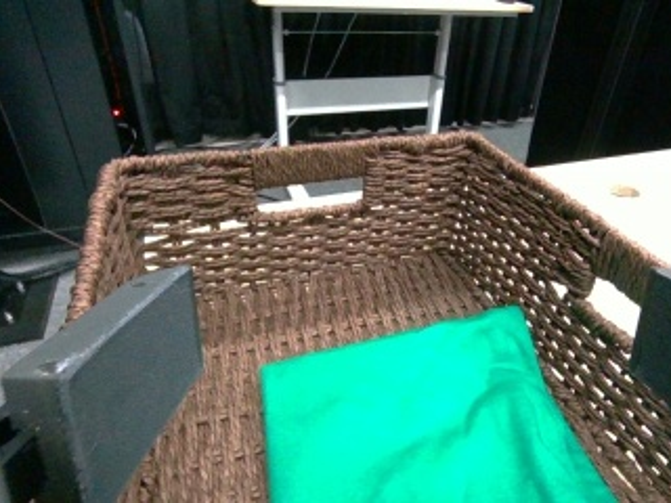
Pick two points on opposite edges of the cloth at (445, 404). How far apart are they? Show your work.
Real size ≈ 16.9 cm
Edges: (263, 404), (554, 404)
Size in pixels = 554 − 263 = 291 px
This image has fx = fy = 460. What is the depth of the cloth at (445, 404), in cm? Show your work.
Distance = focal length × real size / size in pixels = 460 × 16.9 / 291 = 26.7 cm
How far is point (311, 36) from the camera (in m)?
2.077
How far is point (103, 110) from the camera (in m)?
1.316
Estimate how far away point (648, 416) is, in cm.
24.5
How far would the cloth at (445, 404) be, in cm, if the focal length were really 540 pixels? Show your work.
Distance = focal length × real size / size in pixels = 540 × 16.9 / 291 = 31.4 cm
